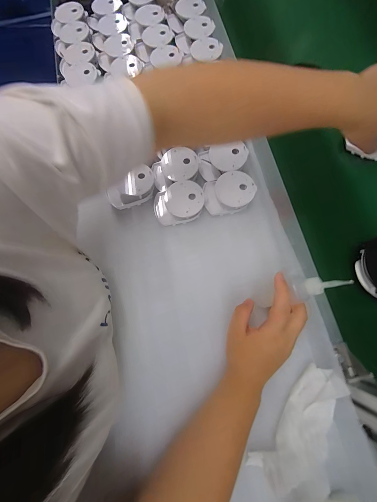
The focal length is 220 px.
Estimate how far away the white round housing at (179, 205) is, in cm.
37.0
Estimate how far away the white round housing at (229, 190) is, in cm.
37.4
